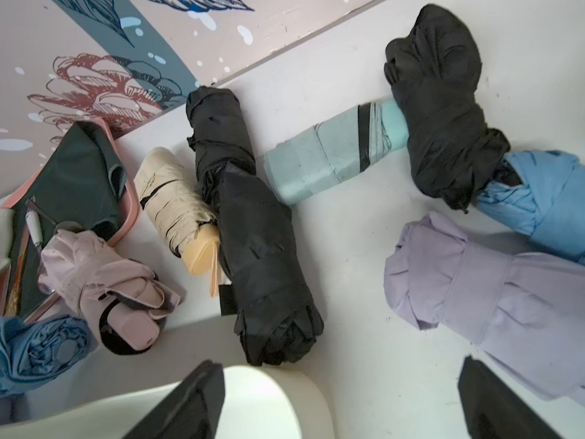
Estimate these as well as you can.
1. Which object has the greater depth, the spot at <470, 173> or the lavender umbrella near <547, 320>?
the spot at <470, 173>
